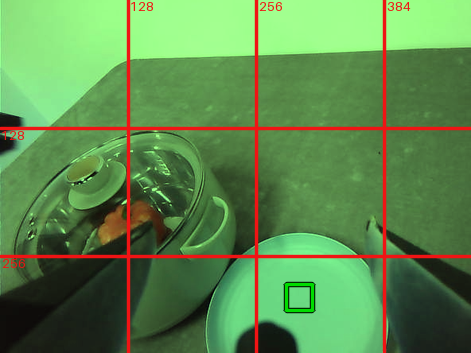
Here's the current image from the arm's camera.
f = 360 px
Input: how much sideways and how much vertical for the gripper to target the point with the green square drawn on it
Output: right 4.6 cm and down 23.3 cm
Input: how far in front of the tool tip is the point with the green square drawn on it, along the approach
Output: about 22.3 cm
